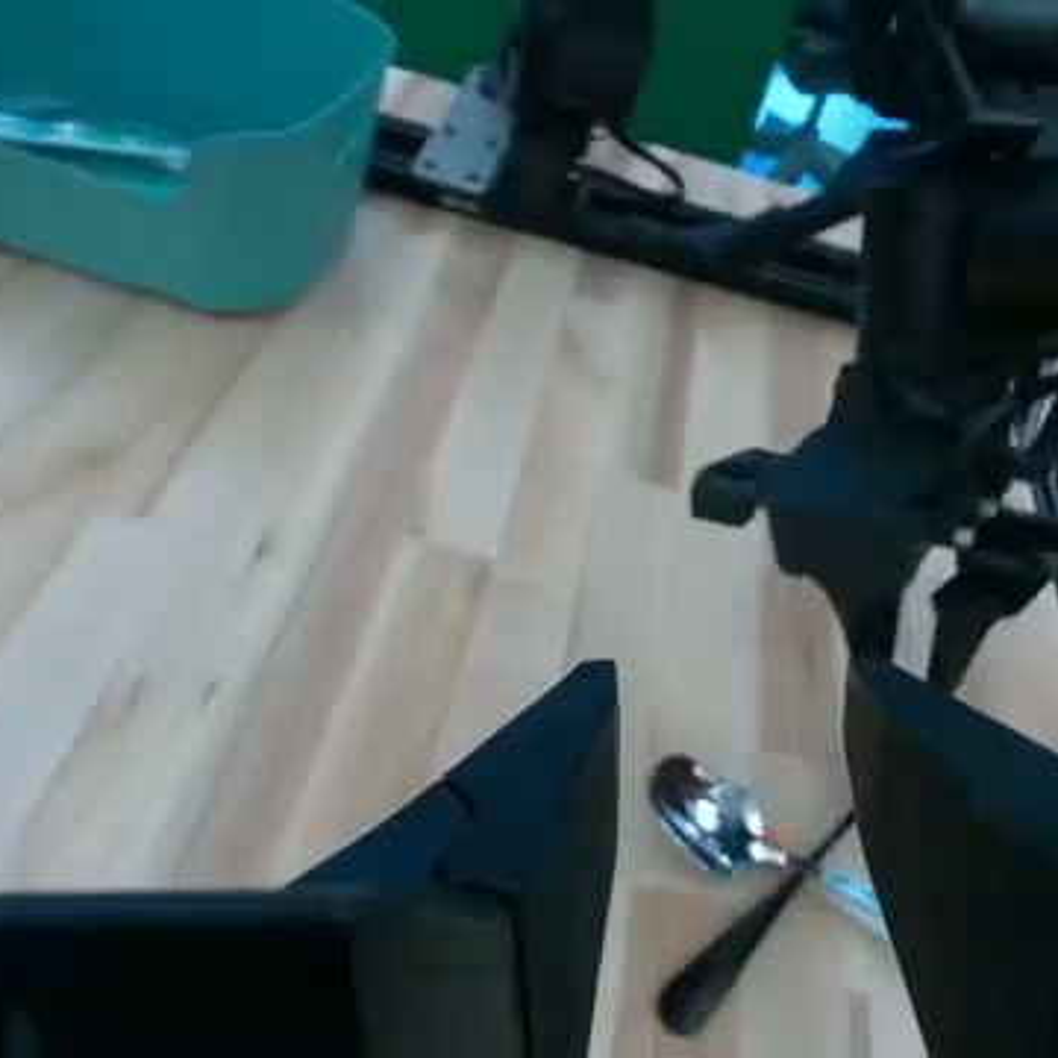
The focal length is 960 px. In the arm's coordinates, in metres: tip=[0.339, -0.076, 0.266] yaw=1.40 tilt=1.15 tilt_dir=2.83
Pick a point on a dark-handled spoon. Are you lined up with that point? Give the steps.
Dark-handled spoon: pixel (727, 839)
Going straight down, the gripper lands: below the image
Offset right in the image ≈ 0.096 m
Offset up in the image ≈ 0.122 m
Image right, in the arm's axes = (cos(yaw), sin(yaw)) = (cos(1.40), sin(1.40)) = (0.170, 0.985)
Image up, in the arm's axes = (-sin(yaw), cos(yaw)) = (-0.985, 0.170)
Move = offset right × image right + offset up × image up = 0.096 × (0.170, 0.985) + 0.122 × (-0.985, 0.170) = (-0.104, 0.115) m
New position = tip + move = (0.339, -0.076) + (-0.104, 0.115) = (0.235, 0.039) m
Length of the move = √((-0.104)² + 0.115²) = 0.155 m
Lined up (within 0.02 m)? 0.155 ≥ 0.02, so no
